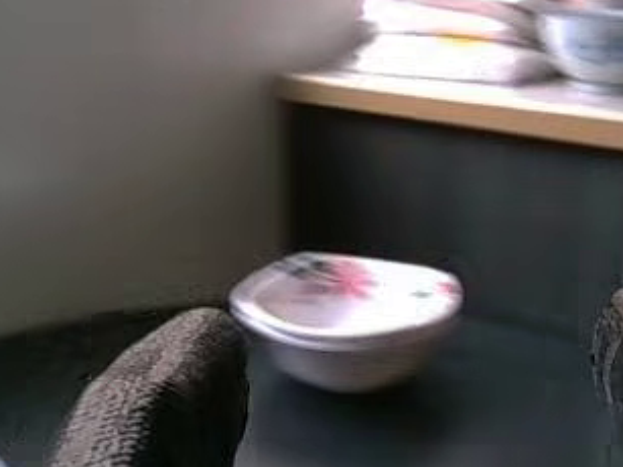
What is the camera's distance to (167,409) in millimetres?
73

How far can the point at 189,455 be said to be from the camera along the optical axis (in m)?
0.074

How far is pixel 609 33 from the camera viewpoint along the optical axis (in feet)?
2.012

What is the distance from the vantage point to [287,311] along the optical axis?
1.824 feet

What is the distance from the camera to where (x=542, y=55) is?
0.716 metres

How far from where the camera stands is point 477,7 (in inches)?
29.43

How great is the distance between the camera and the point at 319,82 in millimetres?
749

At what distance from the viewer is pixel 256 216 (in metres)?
0.811

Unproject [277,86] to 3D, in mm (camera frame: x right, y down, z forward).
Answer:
(-32, -138, 789)

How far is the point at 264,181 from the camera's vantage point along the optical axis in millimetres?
810

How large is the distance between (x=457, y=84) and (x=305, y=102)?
0.143m

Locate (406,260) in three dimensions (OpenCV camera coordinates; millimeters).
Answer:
(85, 25, 733)

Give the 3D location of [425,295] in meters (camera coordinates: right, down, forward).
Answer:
(0.076, 0.042, 0.548)

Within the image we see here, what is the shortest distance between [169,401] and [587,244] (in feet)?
1.811

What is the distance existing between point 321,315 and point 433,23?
34.2 cm
